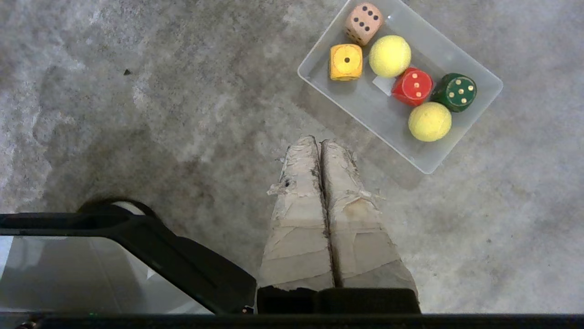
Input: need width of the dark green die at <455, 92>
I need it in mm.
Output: 58
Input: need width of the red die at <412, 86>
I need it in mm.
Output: 57
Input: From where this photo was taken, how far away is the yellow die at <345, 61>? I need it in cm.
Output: 46.7
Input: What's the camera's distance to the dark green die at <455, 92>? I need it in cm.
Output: 46.3
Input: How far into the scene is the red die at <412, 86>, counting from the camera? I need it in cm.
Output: 46.5
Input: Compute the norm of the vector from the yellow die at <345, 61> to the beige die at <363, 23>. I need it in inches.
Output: 2.6
